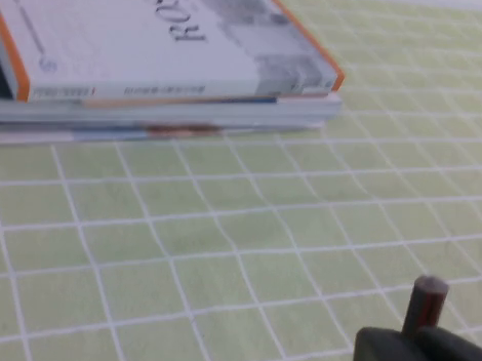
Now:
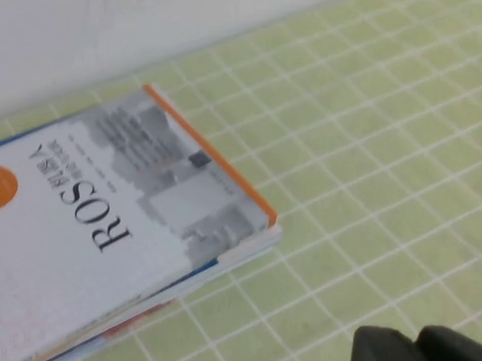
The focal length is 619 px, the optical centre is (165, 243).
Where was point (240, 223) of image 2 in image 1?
[311, 69]
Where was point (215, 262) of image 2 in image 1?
[275, 101]
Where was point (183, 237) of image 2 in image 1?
[256, 59]
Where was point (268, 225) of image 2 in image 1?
[333, 84]
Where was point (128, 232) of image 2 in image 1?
[204, 38]
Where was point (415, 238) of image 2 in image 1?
[451, 166]
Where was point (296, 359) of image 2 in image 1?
[330, 207]
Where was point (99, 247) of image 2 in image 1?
[175, 38]
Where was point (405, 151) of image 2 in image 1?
[449, 110]
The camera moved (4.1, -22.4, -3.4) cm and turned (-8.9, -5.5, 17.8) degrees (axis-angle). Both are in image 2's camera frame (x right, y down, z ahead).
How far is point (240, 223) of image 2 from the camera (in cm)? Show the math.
In image 1: (311, 69)
Lens distortion: small
Corrected for the turn = (311, 69) rotated by (8.9, 5.5, -17.8) degrees = (304, -95)
Parallax in y = -95 − 223 = -318 px
Pixels from centre = -95 − 243 = -338 px
Depth = (focal length × move down − pixels from centre × move ahead) ÷ parallax = (619 × (-22.4) − (-338) × (-3.4)) ÷ (-318) = (-13865.6 − 1149.2) ÷ (-318) = -15014.8 ÷ (-318) = 47.2 cm
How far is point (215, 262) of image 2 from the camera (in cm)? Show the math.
In image 1: (275, 101)
Lens distortion: small
Corrected for the turn = (275, 101) rotated by (8.9, 5.5, -17.8) degrees = (276, -46)
Parallax in y = -46 − 262 = -308 px
Pixels from centre = -46 − 243 = -289 px
Depth = (focal length × move down − pixels from centre × move ahead) ÷ parallax = (619 × (-22.4) − (-289) × (-3.4)) ÷ (-308) = (-13865.6 − 982.6) ÷ (-308) = -14848.2 ÷ (-308) = 48.2 cm
